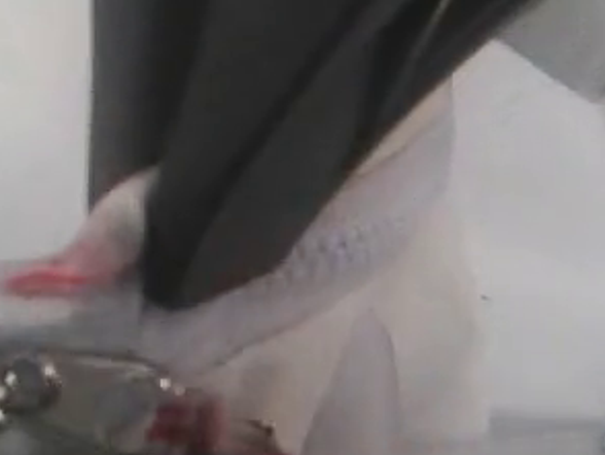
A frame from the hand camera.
Of the surface at (163,101) and the surface at (581,52), the one in front from the camera's view is the surface at (163,101).
Of the surface at (519,124) and the surface at (260,33), the one in front from the camera's view is the surface at (260,33).
Of the surface at (529,106) and the surface at (70,38), the one in front from the camera's view is the surface at (70,38).
The surface at (581,52) lies at a distance from the surface at (519,124) of about 3.6 cm.
The camera sees the surface at (560,155) at a depth of 31.4 cm.
